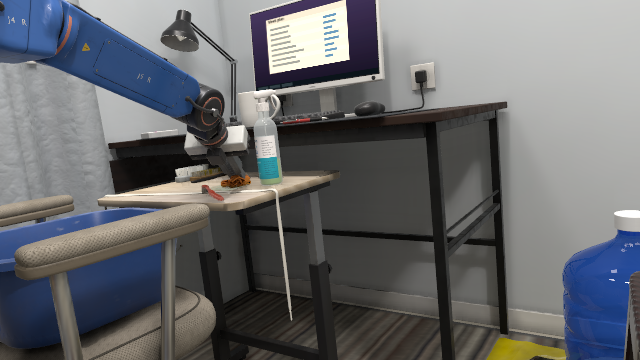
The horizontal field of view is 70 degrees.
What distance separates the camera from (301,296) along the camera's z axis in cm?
201.0

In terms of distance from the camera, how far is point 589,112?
1.317 m

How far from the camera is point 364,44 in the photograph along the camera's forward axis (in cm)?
148.4

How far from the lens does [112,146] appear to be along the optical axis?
1.559 metres

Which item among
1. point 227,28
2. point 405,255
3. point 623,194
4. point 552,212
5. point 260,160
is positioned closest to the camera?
point 260,160

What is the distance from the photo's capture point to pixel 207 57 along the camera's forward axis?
6.425 ft

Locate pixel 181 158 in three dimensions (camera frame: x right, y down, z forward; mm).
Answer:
(-546, -85, 1818)

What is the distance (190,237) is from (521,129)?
4.243 feet

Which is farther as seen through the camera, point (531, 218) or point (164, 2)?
point (164, 2)

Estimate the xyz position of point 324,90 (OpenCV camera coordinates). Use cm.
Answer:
(1.6, -32.8, 168.9)

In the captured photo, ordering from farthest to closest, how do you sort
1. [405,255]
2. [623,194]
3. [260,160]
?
[405,255], [623,194], [260,160]

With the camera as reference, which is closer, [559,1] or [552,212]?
[559,1]

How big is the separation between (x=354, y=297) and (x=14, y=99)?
4.397 feet

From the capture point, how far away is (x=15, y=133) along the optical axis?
122.2cm

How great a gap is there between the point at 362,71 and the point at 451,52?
29.6cm

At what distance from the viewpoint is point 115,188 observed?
62.36 inches

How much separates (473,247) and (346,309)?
0.559 meters

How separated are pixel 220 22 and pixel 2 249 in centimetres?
142.3

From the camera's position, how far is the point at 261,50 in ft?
5.651

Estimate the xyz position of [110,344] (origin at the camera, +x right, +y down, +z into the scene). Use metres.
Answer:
(-0.319, 0.250, 0.702)

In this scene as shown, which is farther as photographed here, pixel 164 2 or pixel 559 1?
pixel 164 2

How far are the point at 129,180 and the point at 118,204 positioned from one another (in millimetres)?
581

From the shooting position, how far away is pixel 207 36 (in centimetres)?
177.8
